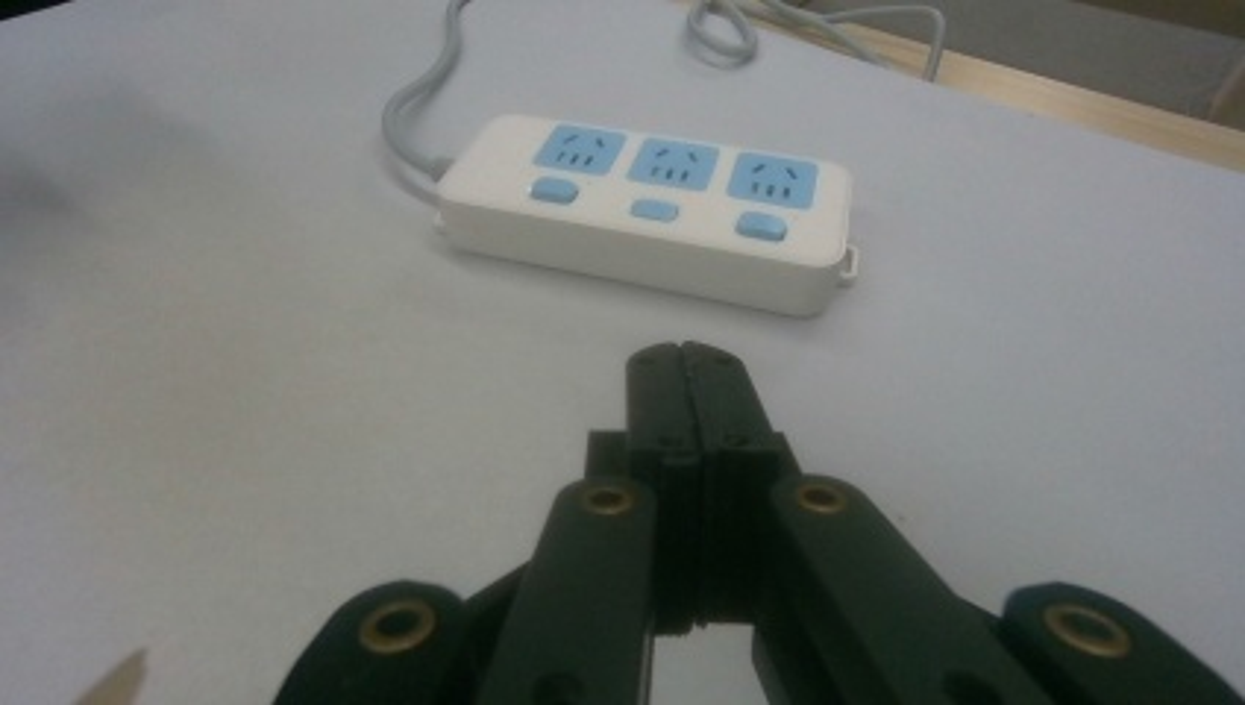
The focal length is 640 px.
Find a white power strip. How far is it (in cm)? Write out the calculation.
Position in the image: (697, 218)
Opposite edges: (442, 179), (851, 245)
Span in pixels = √((851 - 442)² + (245 - 179)²) = 414 px
Physical span ≈ 16.6 cm
Depth = focal length · physical span / span in pixels = 640 · 16.6 / 414 = 25.7 cm
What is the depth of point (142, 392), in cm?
23.3
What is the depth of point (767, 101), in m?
0.365
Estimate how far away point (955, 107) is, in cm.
35.9
